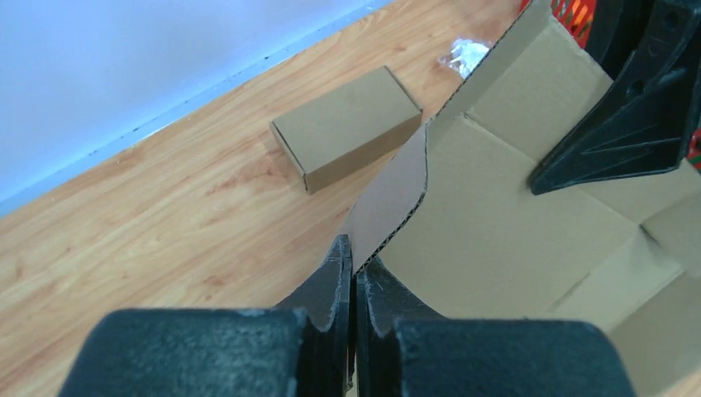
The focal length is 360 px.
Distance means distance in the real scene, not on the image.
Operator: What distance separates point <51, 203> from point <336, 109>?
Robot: 0.402 meters.
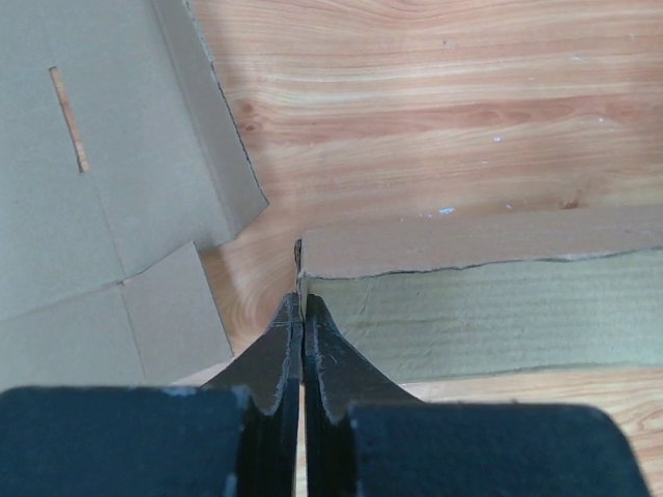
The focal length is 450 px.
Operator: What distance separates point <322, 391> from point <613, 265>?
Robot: 0.130 meters.
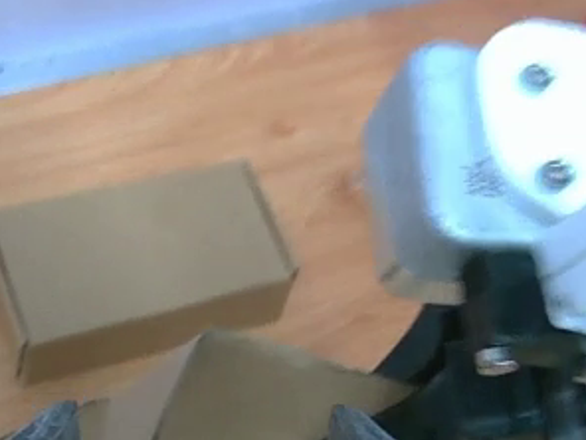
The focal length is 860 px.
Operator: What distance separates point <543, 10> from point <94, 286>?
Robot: 0.541 meters.
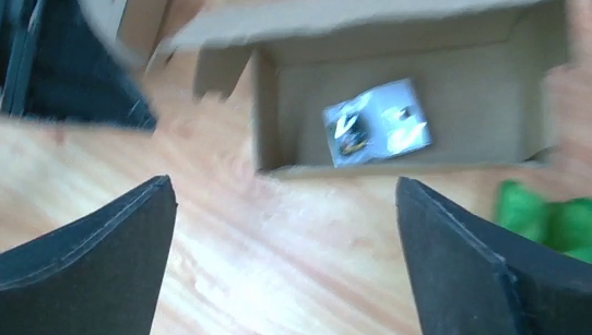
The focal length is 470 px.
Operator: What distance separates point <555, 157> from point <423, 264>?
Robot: 0.232 meters.
